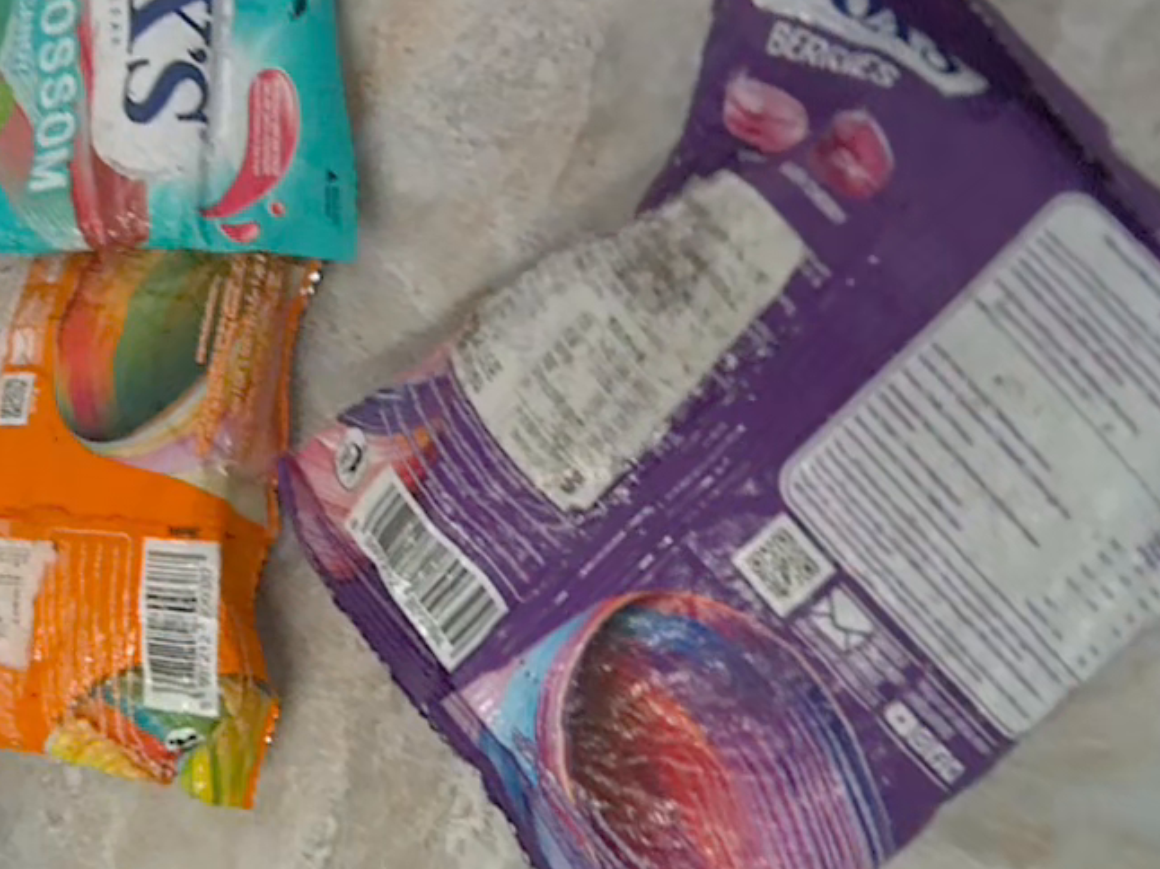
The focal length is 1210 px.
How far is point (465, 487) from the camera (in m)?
0.223
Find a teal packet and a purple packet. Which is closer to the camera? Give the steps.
Teal packet: pixel (88, 56), depth ≈ 27.4 cm
Purple packet: pixel (794, 482), depth ≈ 19.3 cm
Depths: 19.3 < 27.4
Answer: purple packet
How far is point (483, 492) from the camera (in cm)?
22.1
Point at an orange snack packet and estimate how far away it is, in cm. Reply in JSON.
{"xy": [52, 422], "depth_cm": 27.7}
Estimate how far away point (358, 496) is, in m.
0.239
